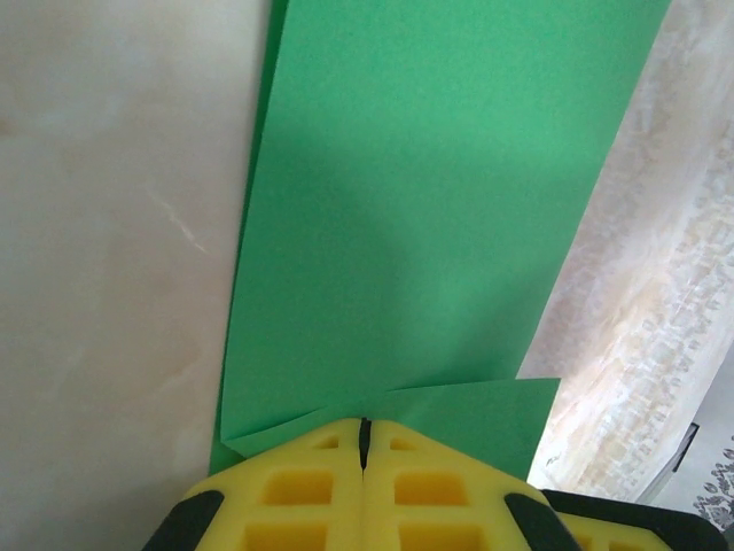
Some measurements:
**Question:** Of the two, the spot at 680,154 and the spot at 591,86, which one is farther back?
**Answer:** The spot at 680,154.

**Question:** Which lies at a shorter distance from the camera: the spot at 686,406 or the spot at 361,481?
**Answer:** The spot at 361,481.

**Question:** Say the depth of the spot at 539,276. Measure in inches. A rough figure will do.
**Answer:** About 5 in.

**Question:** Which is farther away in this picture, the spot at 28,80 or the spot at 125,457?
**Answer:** The spot at 125,457.

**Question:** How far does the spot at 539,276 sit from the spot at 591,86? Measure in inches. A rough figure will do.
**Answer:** About 2 in.

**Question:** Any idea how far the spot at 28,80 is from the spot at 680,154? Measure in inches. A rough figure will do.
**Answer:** About 7 in.

